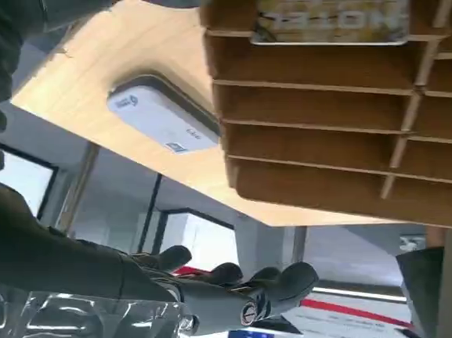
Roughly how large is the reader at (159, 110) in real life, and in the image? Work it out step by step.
True size ≈ 12.8 cm
Opposite edges: (120, 85), (214, 145)
Size in the image = sqrt((214 - 120)^2 + (145 - 85)^2) = 112 px
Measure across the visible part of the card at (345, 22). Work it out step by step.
True size ≈ 6.4 cm
Opposite edges: (254, 22), (408, 22)
Size in the image = 408 - 254 = 154 px
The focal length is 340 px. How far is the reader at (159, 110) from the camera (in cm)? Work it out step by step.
Distance from the camera = focal length * true size / size in the image = 340 * 12.8 / 112 = 38.9 cm
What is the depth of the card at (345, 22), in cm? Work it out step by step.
Distance from the camera = focal length * true size / size in the image = 340 * 6.4 / 154 = 14.1 cm
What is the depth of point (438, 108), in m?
0.177
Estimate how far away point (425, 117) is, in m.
0.177
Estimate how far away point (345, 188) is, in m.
0.222
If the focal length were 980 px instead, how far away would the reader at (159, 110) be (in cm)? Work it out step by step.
Distance from the camera = focal length * true size / size in the image = 980 * 12.8 / 112 = 112.0 cm
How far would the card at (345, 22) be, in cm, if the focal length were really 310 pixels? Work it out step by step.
Distance from the camera = focal length * true size / size in the image = 310 * 6.4 / 154 = 12.9 cm
